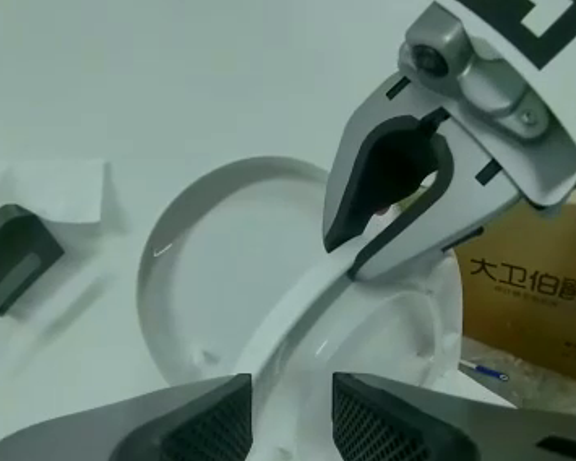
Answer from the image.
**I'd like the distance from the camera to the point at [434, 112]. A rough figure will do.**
about 0.11 m

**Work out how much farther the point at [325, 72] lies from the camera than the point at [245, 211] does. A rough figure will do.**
about 0.23 m

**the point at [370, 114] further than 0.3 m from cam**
no

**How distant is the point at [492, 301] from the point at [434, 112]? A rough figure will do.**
about 0.81 m

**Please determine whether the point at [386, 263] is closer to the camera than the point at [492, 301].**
yes

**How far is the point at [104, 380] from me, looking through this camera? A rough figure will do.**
about 0.34 m

